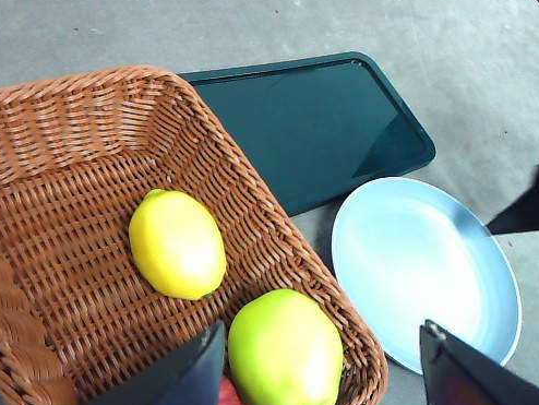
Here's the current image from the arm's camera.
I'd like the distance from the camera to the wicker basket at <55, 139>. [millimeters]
342 mm.
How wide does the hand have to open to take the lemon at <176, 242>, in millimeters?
57 mm.
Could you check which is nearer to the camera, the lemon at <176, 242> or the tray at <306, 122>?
The lemon.
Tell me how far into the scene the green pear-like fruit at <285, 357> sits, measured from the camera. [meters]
0.276 m.
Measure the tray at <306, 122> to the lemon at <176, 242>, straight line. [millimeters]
232 mm.
